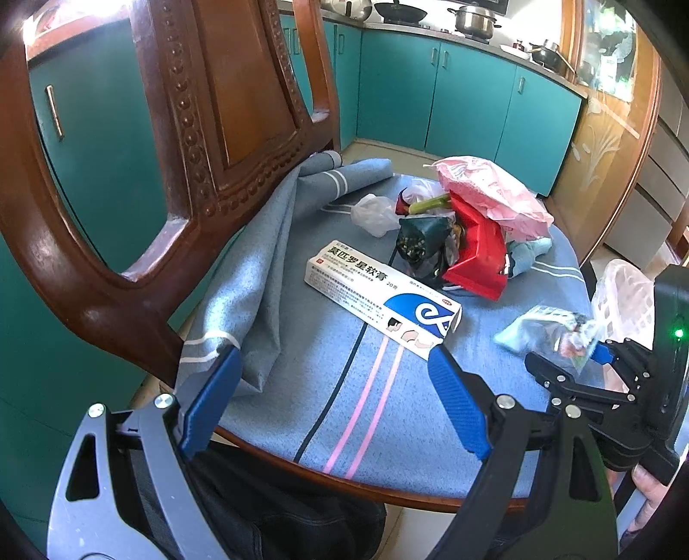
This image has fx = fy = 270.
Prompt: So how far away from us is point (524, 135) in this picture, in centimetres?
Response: 101.7 cm

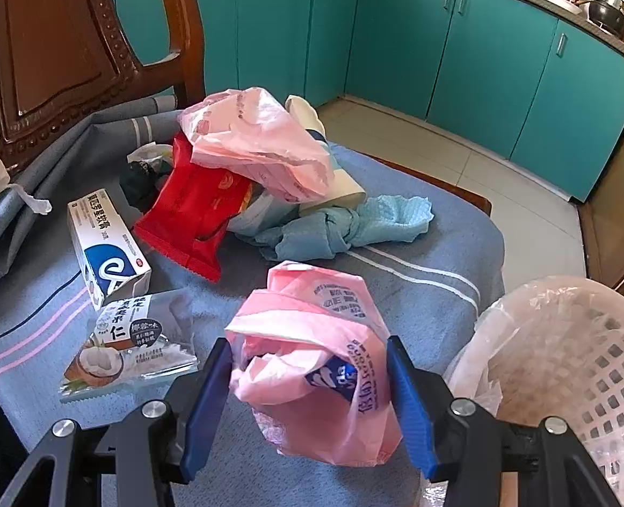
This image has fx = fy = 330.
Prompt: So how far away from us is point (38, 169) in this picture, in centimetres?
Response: 21.7 cm

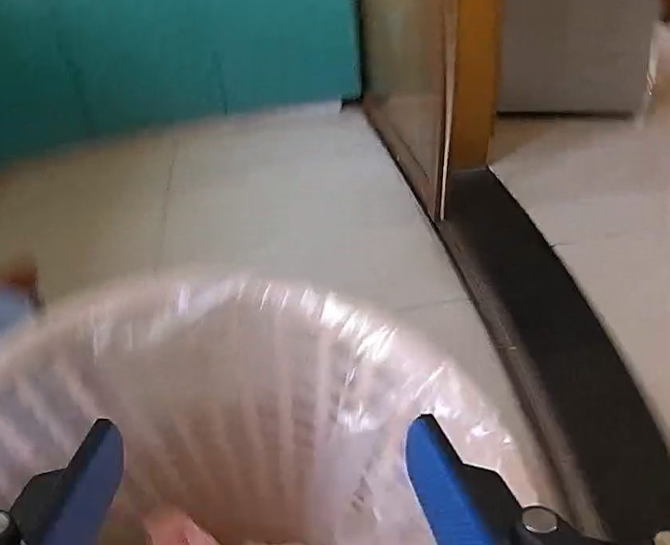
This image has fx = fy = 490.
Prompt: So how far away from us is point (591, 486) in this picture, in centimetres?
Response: 58.9 cm

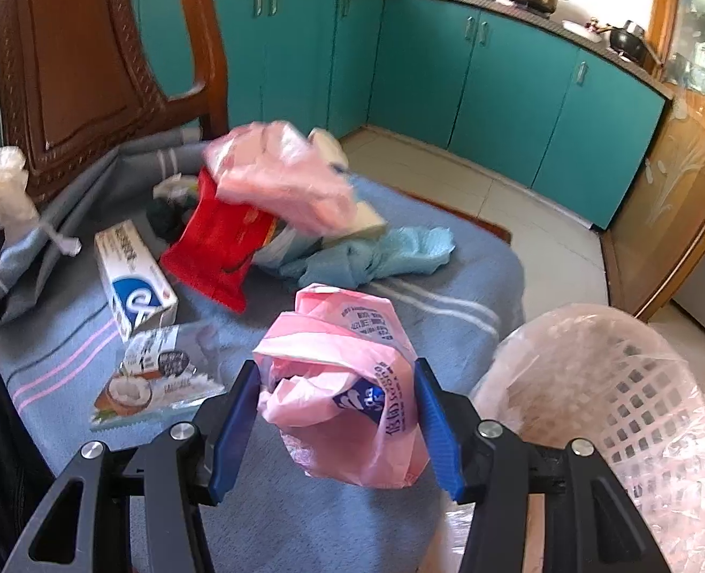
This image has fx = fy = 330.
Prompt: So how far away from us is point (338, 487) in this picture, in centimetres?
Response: 15.1 cm

